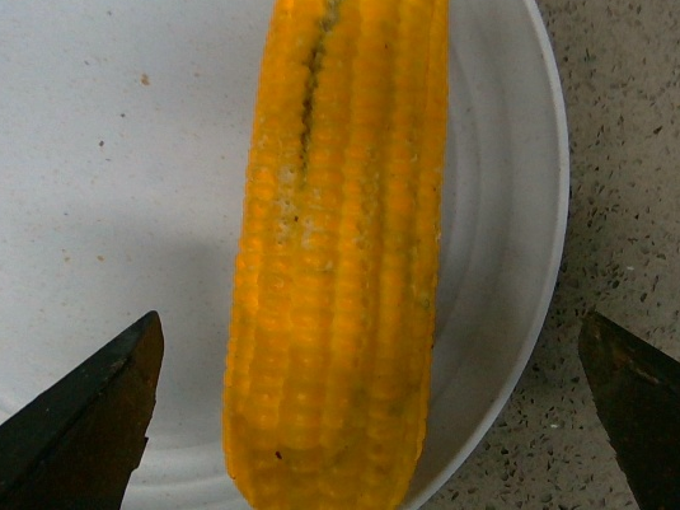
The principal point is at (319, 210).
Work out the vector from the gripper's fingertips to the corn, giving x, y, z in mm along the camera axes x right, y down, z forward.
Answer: (-7, 14, 1)
